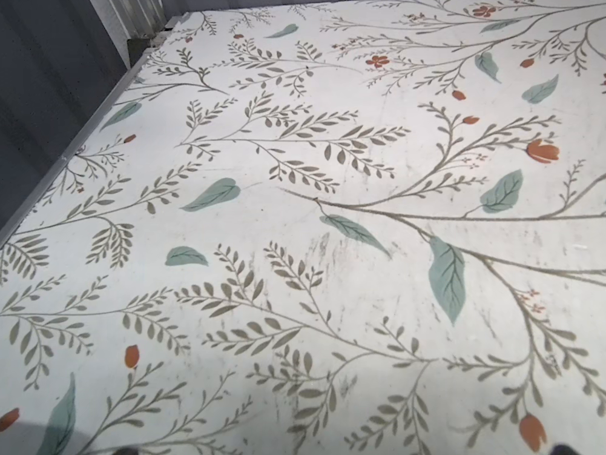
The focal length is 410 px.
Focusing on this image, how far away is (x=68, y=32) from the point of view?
0.38m

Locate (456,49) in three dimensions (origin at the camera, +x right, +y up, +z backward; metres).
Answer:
(0.105, 0.113, -0.270)

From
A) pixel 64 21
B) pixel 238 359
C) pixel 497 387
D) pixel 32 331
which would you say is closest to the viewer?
pixel 497 387

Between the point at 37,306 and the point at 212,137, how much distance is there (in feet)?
0.41

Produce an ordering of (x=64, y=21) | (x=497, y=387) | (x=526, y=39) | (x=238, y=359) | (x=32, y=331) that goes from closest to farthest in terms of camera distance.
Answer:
(x=497, y=387) → (x=238, y=359) → (x=32, y=331) → (x=526, y=39) → (x=64, y=21)

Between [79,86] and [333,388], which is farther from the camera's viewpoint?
[79,86]

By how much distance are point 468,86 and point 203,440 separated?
0.23 meters

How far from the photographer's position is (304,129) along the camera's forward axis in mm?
249

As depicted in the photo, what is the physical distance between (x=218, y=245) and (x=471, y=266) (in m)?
0.12

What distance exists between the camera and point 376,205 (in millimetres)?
201

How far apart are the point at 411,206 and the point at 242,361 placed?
0.335ft

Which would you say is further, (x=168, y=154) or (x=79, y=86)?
(x=79, y=86)

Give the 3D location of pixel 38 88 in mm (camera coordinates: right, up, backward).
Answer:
(-212, 105, -355)

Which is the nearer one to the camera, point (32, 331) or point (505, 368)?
point (505, 368)

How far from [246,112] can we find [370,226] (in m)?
0.13

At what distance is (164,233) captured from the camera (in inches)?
8.63

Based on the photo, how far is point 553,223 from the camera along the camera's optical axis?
0.566 ft

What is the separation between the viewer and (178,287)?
0.641 feet

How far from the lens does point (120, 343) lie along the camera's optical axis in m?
0.18

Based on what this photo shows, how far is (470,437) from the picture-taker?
130 mm

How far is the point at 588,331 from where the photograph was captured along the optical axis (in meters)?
0.14

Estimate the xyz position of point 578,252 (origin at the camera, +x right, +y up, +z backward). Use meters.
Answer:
(0.117, -0.010, -0.161)

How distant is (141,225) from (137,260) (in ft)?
0.08
